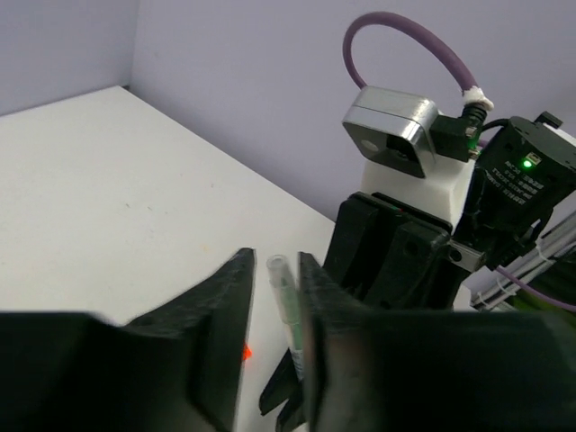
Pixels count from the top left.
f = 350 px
- distance camera to the spot at pixel (187, 103): 850 millimetres
- the spot at pixel (98, 50) depth estimate: 750 millimetres
- the spot at pixel (123, 151) distance from the spot at pixel (273, 166): 326 millimetres
- sensor-to-spot at pixel (123, 151) distance: 699 millimetres
- the spot at pixel (187, 103) → the spot at pixel (98, 50) length: 209 millimetres
